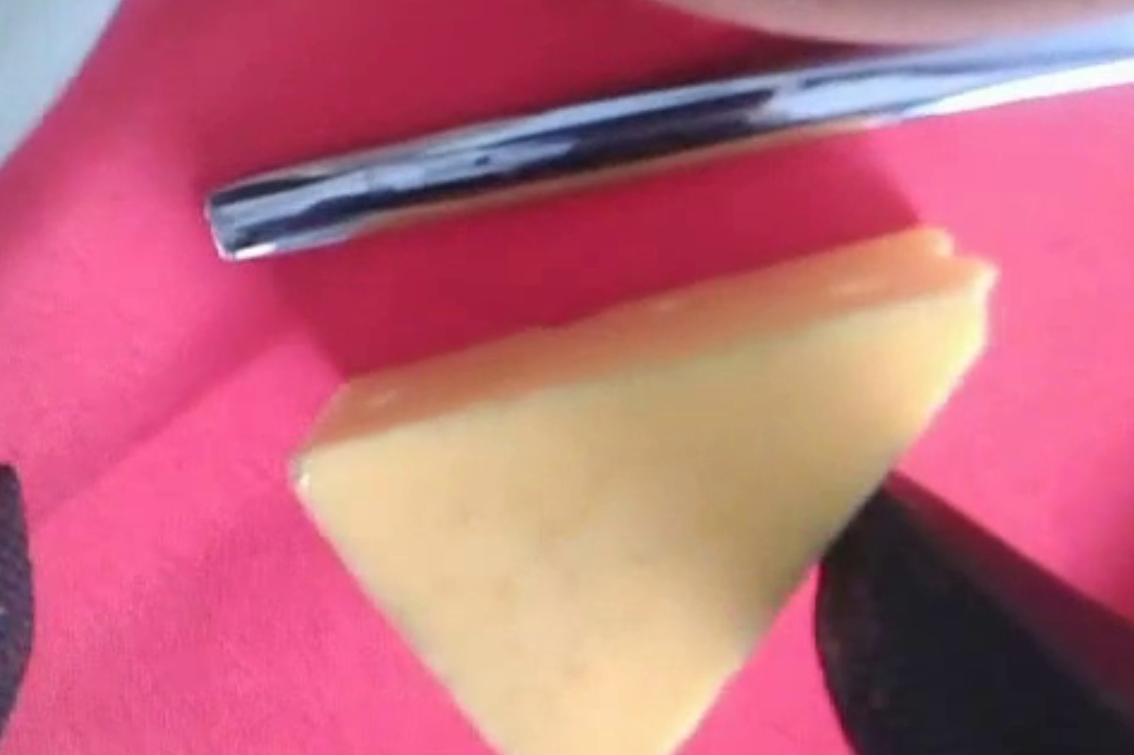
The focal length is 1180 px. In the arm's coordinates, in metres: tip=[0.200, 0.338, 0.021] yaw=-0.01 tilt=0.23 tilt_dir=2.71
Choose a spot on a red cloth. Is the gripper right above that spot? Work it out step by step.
Red cloth: at (221, 693)
Where the gripper would land: (437, 553)
Offset right in the picture ≈ -0.034 m
Offset up in the picture ≈ -0.042 m
Picture right, in the arm's axes = (cos(yaw), sin(yaw)) = (cos(-0.01), sin(-0.01)) = (1.000, -0.010)
Picture up, in the arm's axes = (-sin(yaw), cos(yaw)) = (0.010, 1.000)
Move = offset right × picture right + offset up × picture up = -0.034 × (1.000, -0.010) + (-0.042) × (0.010, 1.000) = (-0.034, -0.042) m
Target = tip + move = (0.200, 0.338) + (-0.034, -0.042) = (0.166, 0.296) m
Distance to move = √((-0.034)² + (-0.042)²) = 0.054 m
Lined up (within 0.02 m)? 0.054 ≥ 0.02, so no
